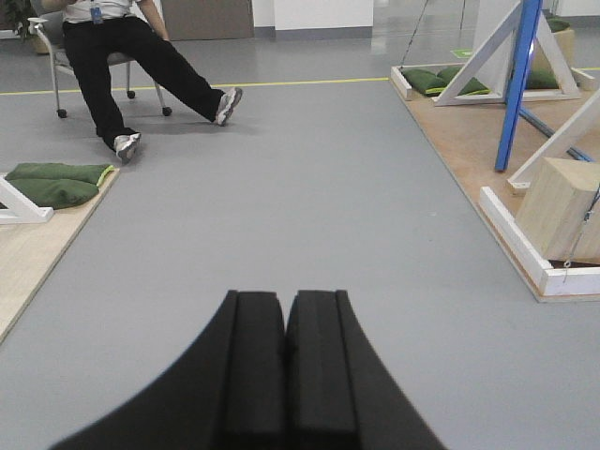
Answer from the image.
<question>So how far away from us is the point at [20, 334] in this picture?
A. 132 centimeters
B. 70 centimeters
C. 37 centimeters</question>
<answer>A</answer>
<question>Estimate the true distance between the point at [20, 334] and the point at [300, 93].
A. 232 centimeters
B. 122 centimeters</question>
<answer>A</answer>
<question>please estimate depth for the point at [300, 93]
A. 317 centimeters
B. 592 centimeters</question>
<answer>A</answer>
<question>If I'm looking through this camera, how far away is the point at [19, 202]?
A. 179 centimeters
B. 105 centimeters</question>
<answer>A</answer>
<question>What depth would a depth sensor at the camera report for the point at [569, 248]?
A. 247 centimeters
B. 134 centimeters
C. 73 centimeters</question>
<answer>B</answer>
<question>Need depth of the point at [574, 349] from the camera.
A. 59 centimeters
B. 119 centimeters</question>
<answer>B</answer>
<question>What's the depth of the point at [475, 147] in this frame?
A. 346 centimeters
B. 224 centimeters</question>
<answer>B</answer>
<question>how far away is the point at [406, 373] from the camera in this shot
A. 115 centimeters
B. 30 centimeters
C. 224 centimeters
D. 59 centimeters</question>
<answer>A</answer>
